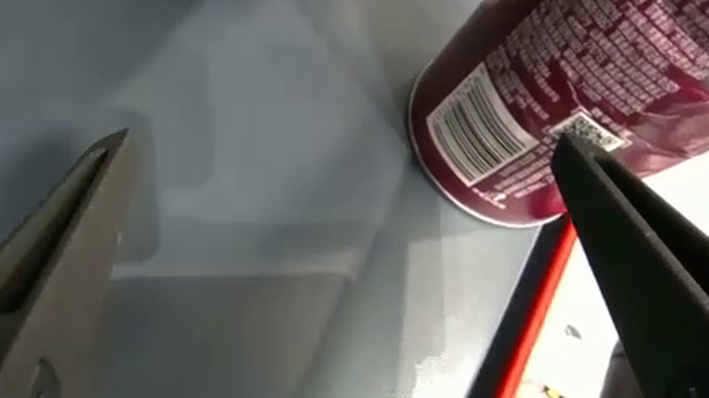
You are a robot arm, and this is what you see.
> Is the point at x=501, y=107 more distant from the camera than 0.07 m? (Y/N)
Y.
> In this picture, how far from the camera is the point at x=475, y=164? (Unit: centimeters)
~15.3 cm.
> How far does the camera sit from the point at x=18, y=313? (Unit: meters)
~0.072 m.
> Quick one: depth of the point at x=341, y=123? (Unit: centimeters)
~16.1 cm.
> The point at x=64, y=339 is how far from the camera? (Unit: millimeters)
~83 mm.
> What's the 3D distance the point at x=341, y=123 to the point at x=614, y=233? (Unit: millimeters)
~81 mm.
